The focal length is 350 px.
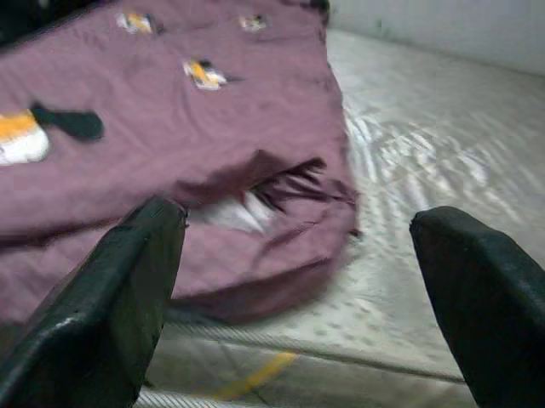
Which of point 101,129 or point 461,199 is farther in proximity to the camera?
point 461,199

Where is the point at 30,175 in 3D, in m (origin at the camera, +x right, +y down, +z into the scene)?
(-0.210, -0.022, 0.303)

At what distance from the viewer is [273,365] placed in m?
0.31

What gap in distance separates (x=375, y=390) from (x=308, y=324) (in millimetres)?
81

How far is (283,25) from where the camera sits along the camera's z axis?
1.08 meters

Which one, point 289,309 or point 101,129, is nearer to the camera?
point 289,309

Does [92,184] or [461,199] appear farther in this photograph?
[461,199]

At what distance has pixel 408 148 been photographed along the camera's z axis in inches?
26.22

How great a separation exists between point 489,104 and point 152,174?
1.03m

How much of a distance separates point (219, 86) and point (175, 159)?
0.37 metres

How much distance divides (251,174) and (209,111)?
0.832 ft

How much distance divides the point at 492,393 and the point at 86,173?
0.32 m

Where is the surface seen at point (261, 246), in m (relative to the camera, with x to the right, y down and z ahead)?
(-0.009, 0.039, 0.301)

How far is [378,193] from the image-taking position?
1.723ft

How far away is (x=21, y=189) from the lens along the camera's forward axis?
29.1 cm

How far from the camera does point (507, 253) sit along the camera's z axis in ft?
0.22

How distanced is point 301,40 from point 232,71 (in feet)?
1.18

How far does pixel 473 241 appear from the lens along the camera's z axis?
7.3 centimetres

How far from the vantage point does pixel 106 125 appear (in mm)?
488

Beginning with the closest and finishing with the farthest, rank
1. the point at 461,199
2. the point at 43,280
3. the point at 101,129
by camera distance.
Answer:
the point at 43,280 → the point at 101,129 → the point at 461,199

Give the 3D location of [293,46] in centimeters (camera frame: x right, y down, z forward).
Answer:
(5.9, -41.9, 94.0)

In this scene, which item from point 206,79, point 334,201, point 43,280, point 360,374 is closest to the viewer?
point 43,280

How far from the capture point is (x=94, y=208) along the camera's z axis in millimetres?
295
